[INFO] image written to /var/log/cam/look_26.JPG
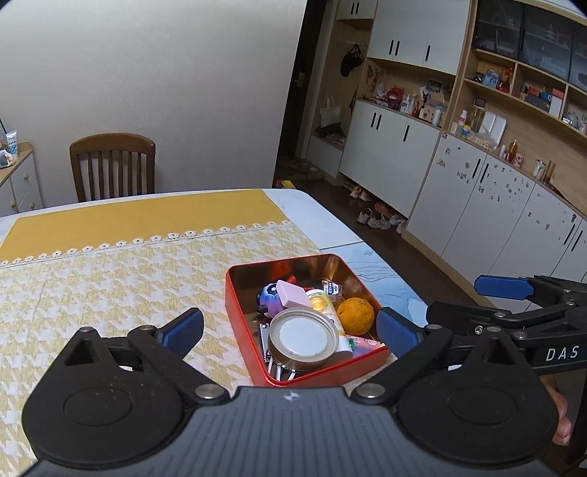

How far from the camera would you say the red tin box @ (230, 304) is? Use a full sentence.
Seen from the camera, the red tin box @ (230, 304) lies at a depth of 33.8 centimetres.

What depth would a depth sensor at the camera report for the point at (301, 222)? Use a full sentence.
The distance between the lens and the point at (301, 222) is 62.3 centimetres.

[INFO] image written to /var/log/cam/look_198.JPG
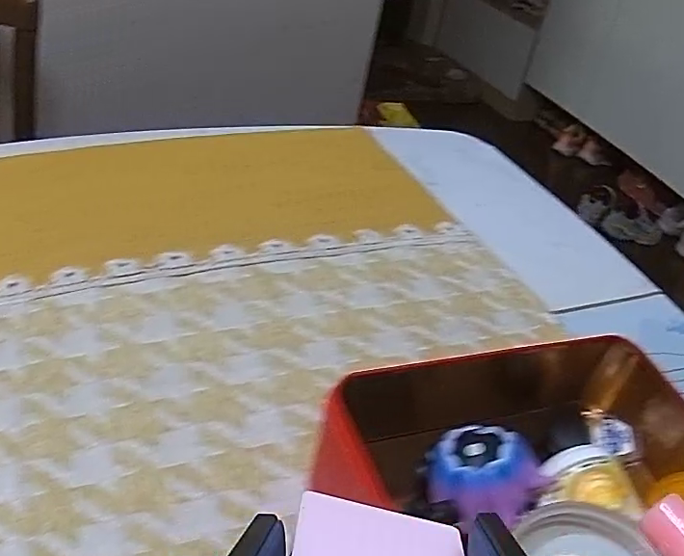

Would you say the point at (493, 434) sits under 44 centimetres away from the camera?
yes

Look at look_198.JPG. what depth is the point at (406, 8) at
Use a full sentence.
The z-distance from the camera to the point at (406, 8) is 315.3 centimetres.

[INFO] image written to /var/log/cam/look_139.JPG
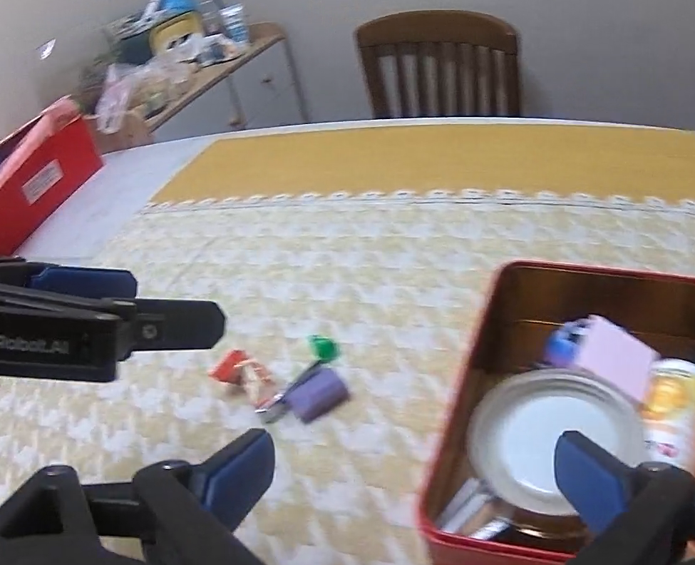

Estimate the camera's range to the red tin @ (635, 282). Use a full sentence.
From the viewpoint of this photo, the red tin @ (635, 282) is 28.2 centimetres away.

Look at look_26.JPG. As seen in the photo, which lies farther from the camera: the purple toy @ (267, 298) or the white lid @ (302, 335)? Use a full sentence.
Between the white lid @ (302, 335) and the purple toy @ (267, 298), the one that lies farther from the camera is the purple toy.

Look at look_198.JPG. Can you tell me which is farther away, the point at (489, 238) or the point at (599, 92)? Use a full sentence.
Between the point at (489, 238) and the point at (599, 92), the greater distance from the camera belongs to the point at (599, 92).

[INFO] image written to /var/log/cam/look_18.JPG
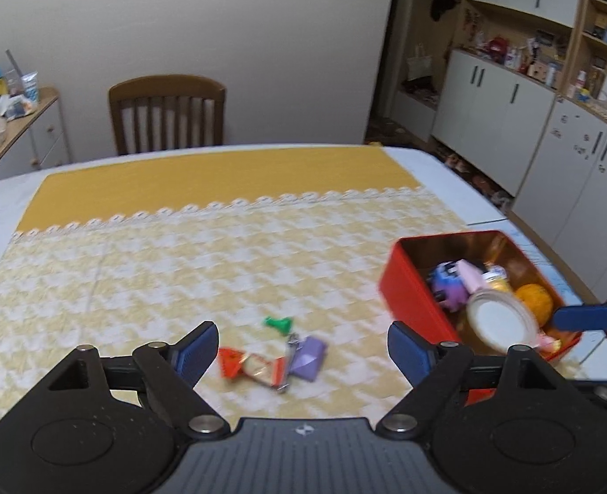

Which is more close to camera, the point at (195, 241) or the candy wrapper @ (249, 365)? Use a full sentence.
Measured from the camera, the closer of the point at (195, 241) and the candy wrapper @ (249, 365) is the candy wrapper @ (249, 365).

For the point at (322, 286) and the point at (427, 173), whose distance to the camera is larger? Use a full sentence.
In terms of distance to the camera, between the point at (322, 286) and the point at (427, 173) the larger belongs to the point at (427, 173).

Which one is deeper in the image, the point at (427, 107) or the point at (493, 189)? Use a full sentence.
Of the point at (493, 189) and the point at (427, 107), the one sitting further away is the point at (427, 107).

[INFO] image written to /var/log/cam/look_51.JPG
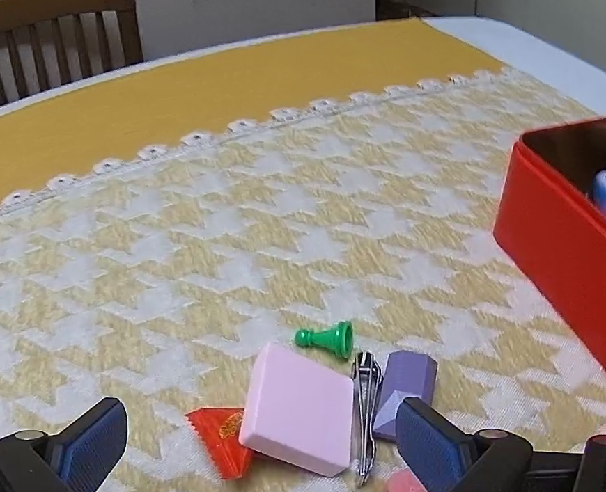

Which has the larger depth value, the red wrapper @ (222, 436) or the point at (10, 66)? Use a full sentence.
Looking at the red wrapper @ (222, 436) and the point at (10, 66), the one further back is the point at (10, 66).

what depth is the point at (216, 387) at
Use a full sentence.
The range from the camera to the point at (216, 387) is 21.9 centimetres.

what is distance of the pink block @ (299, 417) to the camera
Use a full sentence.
Measured from the camera, the pink block @ (299, 417) is 18.4 centimetres away.

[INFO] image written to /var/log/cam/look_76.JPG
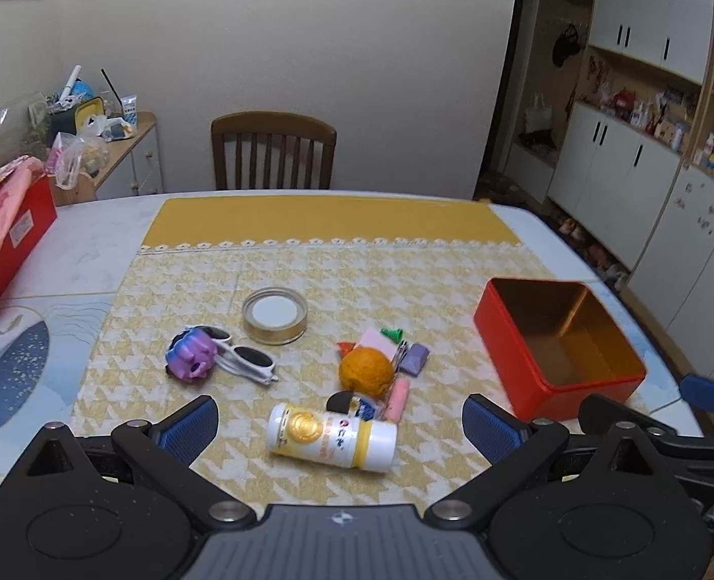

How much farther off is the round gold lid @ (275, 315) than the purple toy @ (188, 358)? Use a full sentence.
The difference in camera distance, the round gold lid @ (275, 315) minus the purple toy @ (188, 358), is 9.3 centimetres.

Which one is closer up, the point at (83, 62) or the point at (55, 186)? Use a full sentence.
The point at (83, 62) and the point at (55, 186) differ in depth, and the closer of them is the point at (55, 186).

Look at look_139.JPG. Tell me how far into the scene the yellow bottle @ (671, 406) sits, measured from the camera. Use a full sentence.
Along the camera's viewing axis, the yellow bottle @ (671, 406) is 21.5 centimetres out.

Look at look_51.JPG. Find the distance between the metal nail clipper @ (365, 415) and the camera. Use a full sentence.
Seen from the camera, the metal nail clipper @ (365, 415) lies at a depth of 19.5 centimetres.

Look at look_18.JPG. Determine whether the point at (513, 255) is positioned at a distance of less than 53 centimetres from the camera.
yes

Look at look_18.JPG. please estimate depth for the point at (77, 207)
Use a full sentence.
The camera is separated from the point at (77, 207) by 40.5 centimetres.

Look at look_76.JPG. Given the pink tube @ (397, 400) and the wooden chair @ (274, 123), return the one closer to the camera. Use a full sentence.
Of the pink tube @ (397, 400) and the wooden chair @ (274, 123), the camera is closer to the pink tube.

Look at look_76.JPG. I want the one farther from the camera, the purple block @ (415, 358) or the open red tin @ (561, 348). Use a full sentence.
Depth comparison of the purple block @ (415, 358) and the open red tin @ (561, 348): the farther is the open red tin.

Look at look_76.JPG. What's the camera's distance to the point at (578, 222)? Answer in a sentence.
The distance from the camera to the point at (578, 222) comes out to 233.8 centimetres.

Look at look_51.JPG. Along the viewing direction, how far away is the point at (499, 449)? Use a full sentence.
The camera is separated from the point at (499, 449) by 9.4 centimetres.

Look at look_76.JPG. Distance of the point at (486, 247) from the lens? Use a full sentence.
The camera sees the point at (486, 247) at a depth of 65.0 centimetres.

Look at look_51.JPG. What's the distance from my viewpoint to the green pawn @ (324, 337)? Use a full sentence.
The green pawn @ (324, 337) appears at a camera distance of 22.8 centimetres.

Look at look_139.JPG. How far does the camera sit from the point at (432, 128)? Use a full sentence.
From the look of it, the point at (432, 128) is 63.4 centimetres from the camera.

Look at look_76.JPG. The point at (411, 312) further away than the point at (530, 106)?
no

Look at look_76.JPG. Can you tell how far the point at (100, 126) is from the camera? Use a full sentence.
Along the camera's viewing axis, the point at (100, 126) is 86.0 centimetres out.

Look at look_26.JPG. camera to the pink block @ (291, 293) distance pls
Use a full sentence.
The distance from the camera to the pink block @ (291, 293) is 34.2 centimetres.

